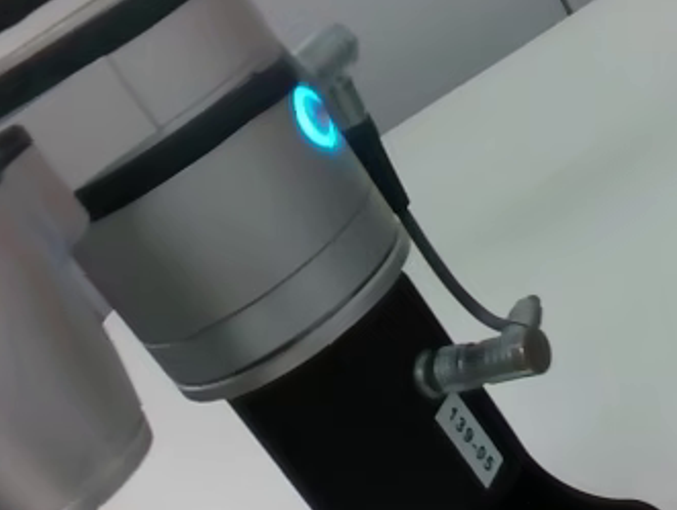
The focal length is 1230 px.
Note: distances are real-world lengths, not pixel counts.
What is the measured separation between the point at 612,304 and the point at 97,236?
0.300 meters

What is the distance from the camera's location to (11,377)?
0.683 ft

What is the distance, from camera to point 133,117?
232mm

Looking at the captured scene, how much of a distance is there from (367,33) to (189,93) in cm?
58.1

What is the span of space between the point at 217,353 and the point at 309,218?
0.033m

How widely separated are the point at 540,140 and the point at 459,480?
0.403m

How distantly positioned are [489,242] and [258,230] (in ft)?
1.178

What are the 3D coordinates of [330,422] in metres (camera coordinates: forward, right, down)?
(0.259, -0.002, 0.035)

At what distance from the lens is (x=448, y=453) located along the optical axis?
0.860 feet

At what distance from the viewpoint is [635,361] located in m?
0.462

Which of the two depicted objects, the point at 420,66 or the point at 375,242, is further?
the point at 420,66

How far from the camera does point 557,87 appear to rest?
683 mm

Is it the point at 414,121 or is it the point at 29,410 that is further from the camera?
the point at 414,121

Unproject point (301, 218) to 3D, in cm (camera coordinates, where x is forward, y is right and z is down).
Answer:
(24.5, -0.7, -0.7)

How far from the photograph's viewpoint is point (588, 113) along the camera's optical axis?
25.15 inches

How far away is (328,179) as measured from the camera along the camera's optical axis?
0.817 ft

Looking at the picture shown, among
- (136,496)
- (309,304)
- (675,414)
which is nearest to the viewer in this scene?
(309,304)

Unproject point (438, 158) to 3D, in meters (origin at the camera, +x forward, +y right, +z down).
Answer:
(0.696, 0.056, -0.054)

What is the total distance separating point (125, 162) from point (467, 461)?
95 millimetres

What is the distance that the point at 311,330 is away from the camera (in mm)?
248

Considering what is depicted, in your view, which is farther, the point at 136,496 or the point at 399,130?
the point at 399,130

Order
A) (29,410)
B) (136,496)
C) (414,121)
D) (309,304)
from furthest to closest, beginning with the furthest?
(414,121) > (136,496) > (309,304) > (29,410)

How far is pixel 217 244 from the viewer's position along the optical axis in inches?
9.47
